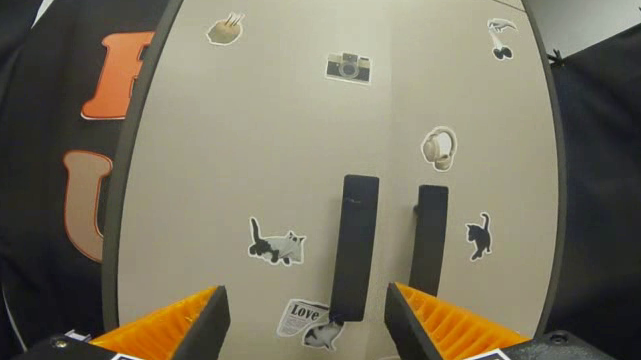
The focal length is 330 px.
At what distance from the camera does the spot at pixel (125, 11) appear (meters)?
0.741 meters.
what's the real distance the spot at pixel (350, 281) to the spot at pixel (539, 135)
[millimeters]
315 millimeters.
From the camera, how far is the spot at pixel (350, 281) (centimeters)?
26.3 centimeters.
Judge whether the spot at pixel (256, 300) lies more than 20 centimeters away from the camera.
Yes.
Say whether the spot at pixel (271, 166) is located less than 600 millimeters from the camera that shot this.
Yes.
